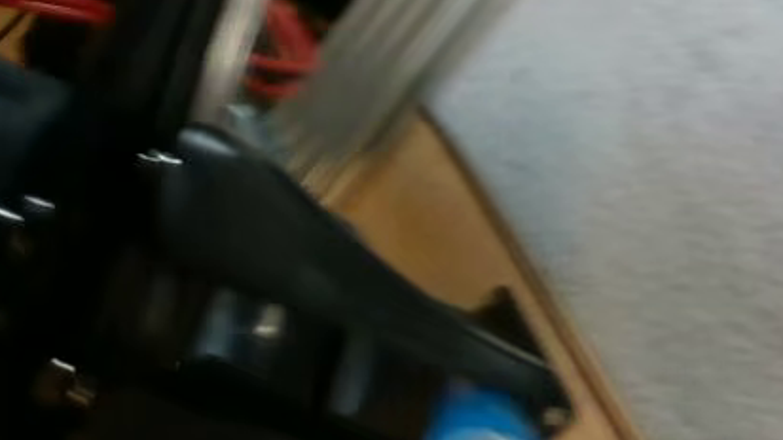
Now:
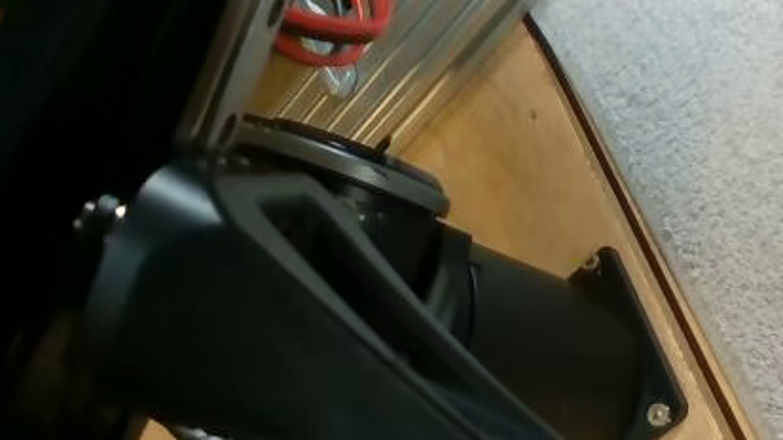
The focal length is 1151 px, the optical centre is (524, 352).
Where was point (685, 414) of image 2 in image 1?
[573, 416]
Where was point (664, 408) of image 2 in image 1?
[557, 411]
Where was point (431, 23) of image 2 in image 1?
[340, 118]
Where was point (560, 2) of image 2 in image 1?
[449, 95]
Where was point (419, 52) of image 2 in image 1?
[331, 143]
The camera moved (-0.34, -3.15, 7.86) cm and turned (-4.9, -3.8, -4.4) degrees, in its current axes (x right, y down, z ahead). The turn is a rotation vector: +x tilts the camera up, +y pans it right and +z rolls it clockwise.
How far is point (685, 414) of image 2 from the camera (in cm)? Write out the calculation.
Match in image 1: (573, 416)
Lens distortion: small
With the camera's turn undone = (573, 416) rotated by (4.9, 3.8, 4.4) degrees = (648, 324)
Parallax in y = 324 - 414 = -90 px
Pixels from centre = 324 - 352 = -28 px
Depth = (focal length · move down - pixels from centre · move ahead) / parallax = (1151 · (-3.15) - (-28) · 7.86) / (-90) = (-3625.65 - (-220.08)) / (-90) = -3405.57 / (-90) = 37.8 cm
